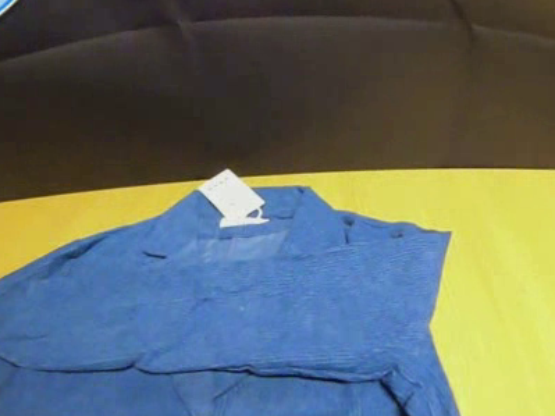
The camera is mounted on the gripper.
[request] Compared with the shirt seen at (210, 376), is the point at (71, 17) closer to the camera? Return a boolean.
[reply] False
